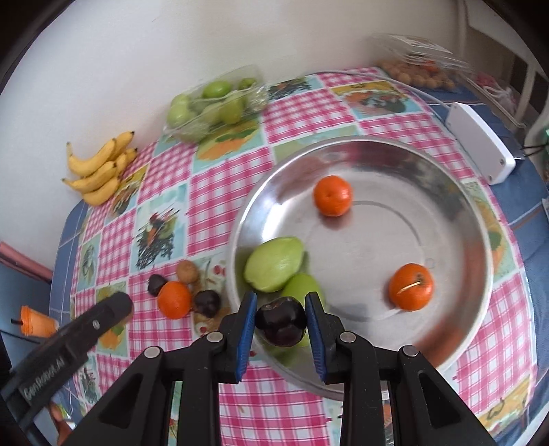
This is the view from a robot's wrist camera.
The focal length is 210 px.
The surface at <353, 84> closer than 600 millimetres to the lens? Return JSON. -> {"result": true}
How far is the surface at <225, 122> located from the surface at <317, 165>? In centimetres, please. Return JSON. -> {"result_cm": 19.3}
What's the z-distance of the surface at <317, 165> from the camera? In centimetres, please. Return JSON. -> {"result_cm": 20.6}
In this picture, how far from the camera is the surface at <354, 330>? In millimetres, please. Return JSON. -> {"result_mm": 156}
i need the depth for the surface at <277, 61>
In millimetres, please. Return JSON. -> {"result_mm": 297}
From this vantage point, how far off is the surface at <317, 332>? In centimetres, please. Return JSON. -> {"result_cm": 8.3}
